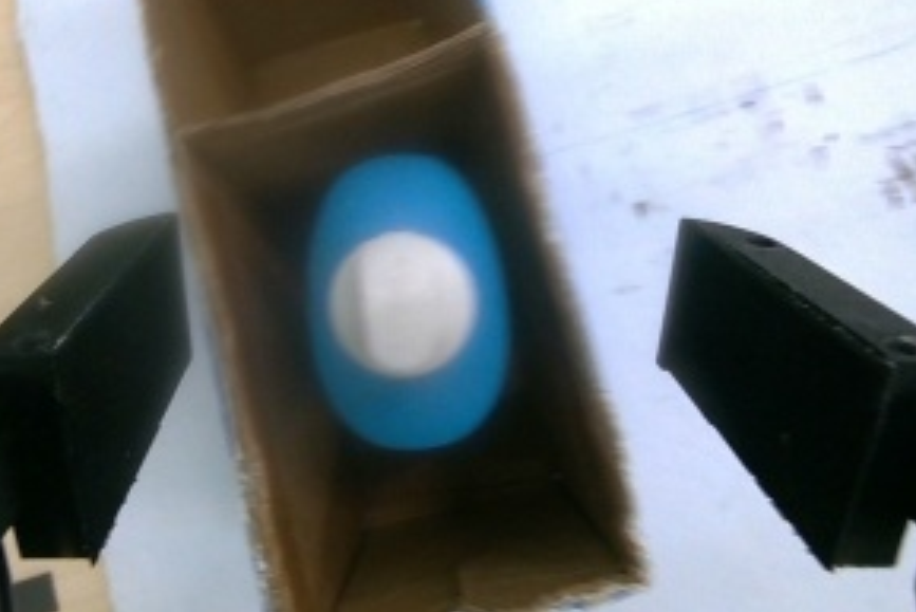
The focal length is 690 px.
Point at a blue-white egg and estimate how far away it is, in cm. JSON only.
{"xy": [407, 293], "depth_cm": 15.1}
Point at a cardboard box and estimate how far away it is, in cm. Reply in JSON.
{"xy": [321, 42], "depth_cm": 36.9}
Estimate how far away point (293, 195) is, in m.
0.26
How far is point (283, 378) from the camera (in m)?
0.23
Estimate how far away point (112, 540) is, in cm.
34.8
